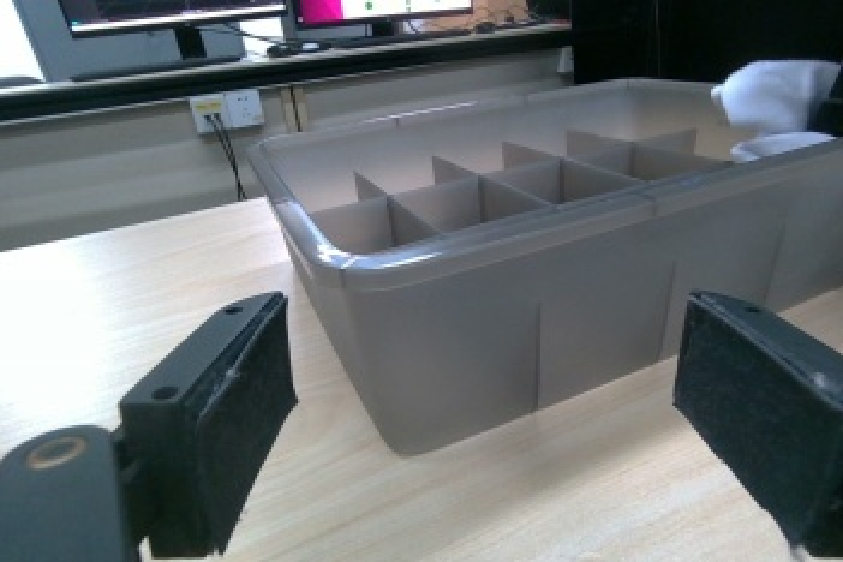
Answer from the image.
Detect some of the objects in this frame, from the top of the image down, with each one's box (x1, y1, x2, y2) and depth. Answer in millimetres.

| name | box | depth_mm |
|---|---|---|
| white power outlet | [223, 89, 264, 130] | 1272 |
| white power outlet | [190, 94, 231, 134] | 1239 |

